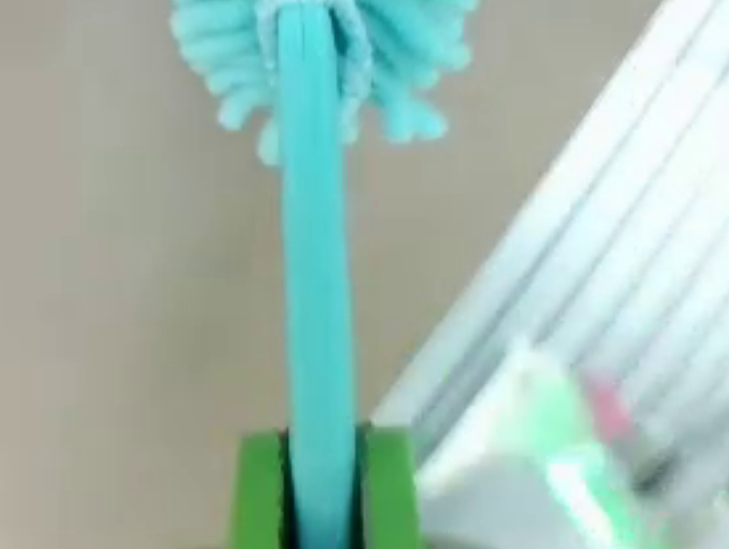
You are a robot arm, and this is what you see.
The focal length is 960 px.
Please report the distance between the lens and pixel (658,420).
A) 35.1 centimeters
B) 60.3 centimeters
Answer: B)
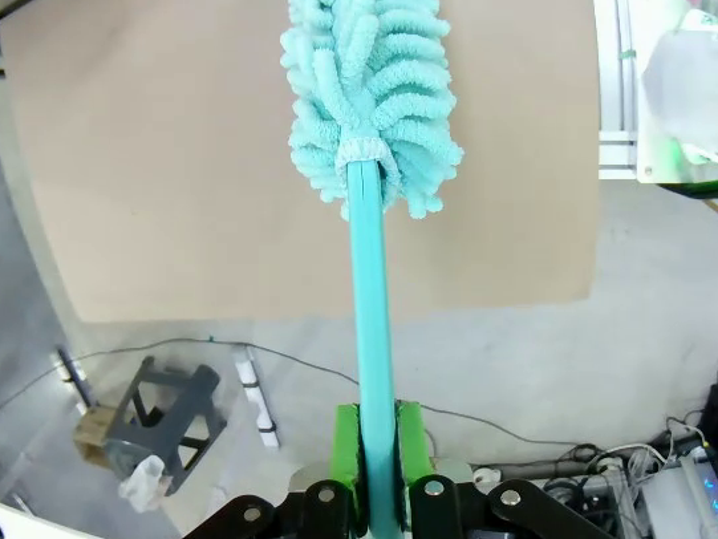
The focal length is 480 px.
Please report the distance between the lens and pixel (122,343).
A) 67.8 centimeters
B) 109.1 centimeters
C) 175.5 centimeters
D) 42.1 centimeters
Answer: C)
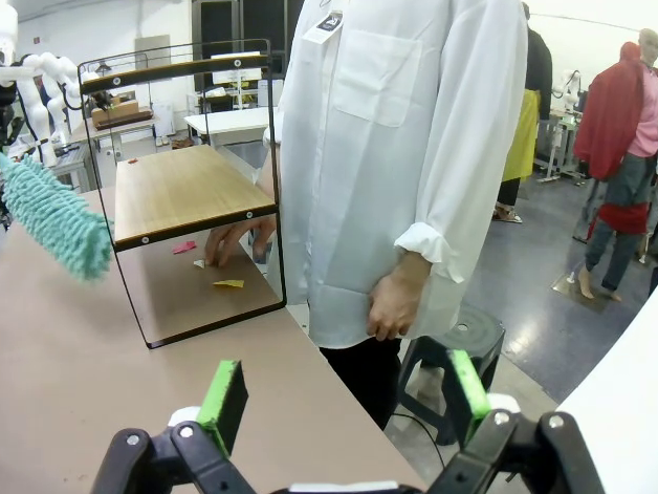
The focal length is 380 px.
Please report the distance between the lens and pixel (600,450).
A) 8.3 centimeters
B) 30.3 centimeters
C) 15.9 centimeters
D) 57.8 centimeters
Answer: B)
